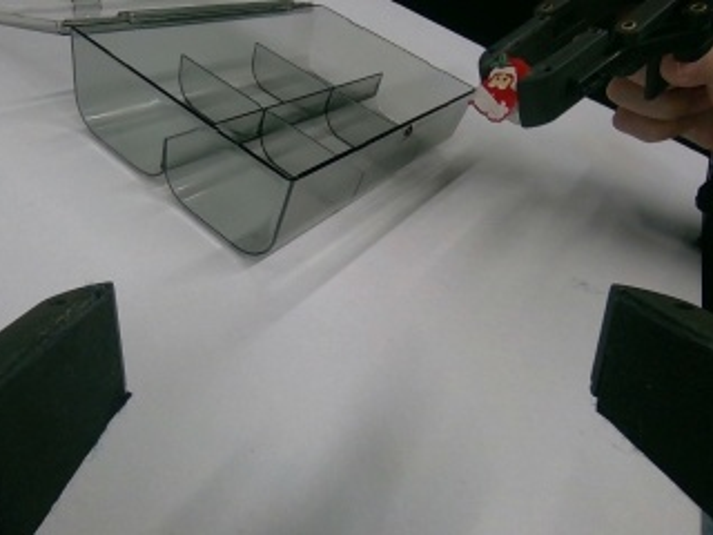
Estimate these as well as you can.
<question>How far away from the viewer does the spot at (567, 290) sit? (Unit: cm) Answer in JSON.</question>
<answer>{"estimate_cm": 25.9}</answer>
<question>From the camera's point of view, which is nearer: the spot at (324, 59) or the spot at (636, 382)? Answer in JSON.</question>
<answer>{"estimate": "spot at (636, 382)"}</answer>
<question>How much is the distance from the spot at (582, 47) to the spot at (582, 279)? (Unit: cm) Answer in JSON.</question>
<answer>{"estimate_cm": 12.3}</answer>
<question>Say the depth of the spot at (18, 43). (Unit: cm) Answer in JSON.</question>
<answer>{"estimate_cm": 25.0}</answer>
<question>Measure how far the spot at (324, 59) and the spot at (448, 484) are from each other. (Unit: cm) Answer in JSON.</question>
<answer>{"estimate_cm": 28.3}</answer>
